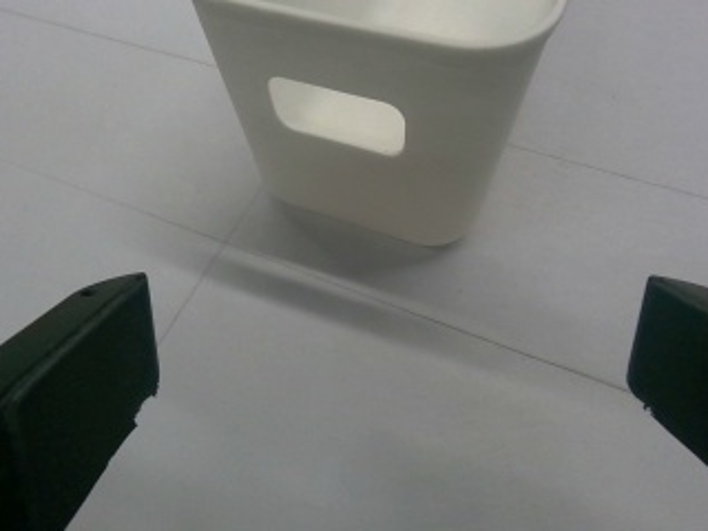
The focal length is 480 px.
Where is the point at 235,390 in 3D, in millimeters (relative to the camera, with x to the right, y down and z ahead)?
(-41, 43, 165)

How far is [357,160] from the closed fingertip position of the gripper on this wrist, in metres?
0.055

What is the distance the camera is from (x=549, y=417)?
0.517ft

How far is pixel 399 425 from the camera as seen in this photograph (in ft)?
0.517

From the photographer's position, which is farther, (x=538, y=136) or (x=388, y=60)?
(x=538, y=136)

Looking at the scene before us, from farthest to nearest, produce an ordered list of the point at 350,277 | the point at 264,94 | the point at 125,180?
the point at 125,180
the point at 350,277
the point at 264,94

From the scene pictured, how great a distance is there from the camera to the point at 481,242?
19.1 cm

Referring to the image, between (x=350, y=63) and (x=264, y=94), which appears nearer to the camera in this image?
(x=350, y=63)

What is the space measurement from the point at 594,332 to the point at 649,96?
0.129 metres

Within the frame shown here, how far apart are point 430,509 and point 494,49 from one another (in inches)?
5.01

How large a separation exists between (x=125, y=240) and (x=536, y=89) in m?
0.200

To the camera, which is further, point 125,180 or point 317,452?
point 125,180

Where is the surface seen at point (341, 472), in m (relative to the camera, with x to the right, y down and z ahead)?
(-0.004, 0.065, 0.151)

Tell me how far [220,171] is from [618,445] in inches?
7.26

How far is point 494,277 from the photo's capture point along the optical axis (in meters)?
0.183

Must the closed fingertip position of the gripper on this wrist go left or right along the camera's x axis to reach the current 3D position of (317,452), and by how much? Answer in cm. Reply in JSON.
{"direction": "left", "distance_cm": 1.9}

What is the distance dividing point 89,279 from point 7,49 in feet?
0.560

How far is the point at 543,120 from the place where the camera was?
22.1 centimetres

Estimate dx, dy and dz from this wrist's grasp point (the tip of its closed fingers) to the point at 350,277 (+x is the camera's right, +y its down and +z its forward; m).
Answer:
(-0.008, -0.002, 0.073)

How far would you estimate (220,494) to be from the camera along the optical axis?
149 mm

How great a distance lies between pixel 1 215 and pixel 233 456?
15.1 cm

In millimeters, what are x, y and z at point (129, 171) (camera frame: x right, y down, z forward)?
(-101, -43, 215)

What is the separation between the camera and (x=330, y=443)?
15.5 cm

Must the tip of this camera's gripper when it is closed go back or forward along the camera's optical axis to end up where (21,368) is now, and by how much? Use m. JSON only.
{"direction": "back", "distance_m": 0.056}

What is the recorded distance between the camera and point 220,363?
0.170m

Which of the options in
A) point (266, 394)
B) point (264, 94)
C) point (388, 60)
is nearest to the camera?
point (388, 60)

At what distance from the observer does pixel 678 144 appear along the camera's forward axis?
0.212m
